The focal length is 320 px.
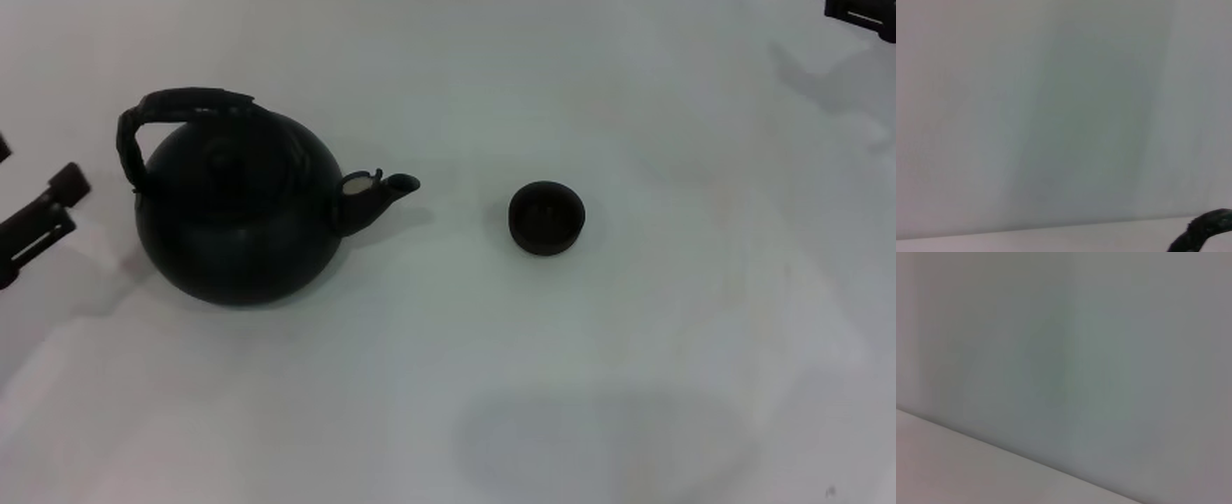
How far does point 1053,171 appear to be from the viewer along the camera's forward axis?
543 millimetres

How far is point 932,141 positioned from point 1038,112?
6.39 inches

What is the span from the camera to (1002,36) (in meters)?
0.450

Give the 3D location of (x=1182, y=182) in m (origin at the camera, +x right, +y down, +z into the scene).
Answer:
(0.269, 0.122, 0.713)

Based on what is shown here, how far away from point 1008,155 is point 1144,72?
0.292 m

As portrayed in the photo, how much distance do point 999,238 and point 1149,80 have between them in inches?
15.01

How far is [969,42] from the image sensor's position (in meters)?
0.432

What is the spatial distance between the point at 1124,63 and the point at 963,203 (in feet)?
1.157

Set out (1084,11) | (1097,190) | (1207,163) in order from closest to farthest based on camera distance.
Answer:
1. (1084,11)
2. (1097,190)
3. (1207,163)

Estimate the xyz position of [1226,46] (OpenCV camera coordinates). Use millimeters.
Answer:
(349, -170, 678)

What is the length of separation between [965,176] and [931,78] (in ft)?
0.490

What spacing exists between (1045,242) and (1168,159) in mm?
328

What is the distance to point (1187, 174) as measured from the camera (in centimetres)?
71.5

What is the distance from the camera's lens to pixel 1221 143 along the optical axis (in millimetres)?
748

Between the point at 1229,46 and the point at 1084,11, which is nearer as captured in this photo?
the point at 1084,11

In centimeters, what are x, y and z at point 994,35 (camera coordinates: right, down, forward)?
(-9.1, -12.8, 44.4)

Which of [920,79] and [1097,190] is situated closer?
[920,79]

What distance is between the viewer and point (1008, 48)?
46.0cm

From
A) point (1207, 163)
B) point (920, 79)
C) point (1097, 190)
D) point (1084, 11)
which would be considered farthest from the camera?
point (1207, 163)

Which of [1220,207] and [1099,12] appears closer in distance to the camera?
[1099,12]

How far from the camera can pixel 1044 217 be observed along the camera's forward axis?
1.815 ft

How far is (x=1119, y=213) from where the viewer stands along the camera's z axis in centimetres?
63.8

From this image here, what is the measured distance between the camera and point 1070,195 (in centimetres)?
57.1
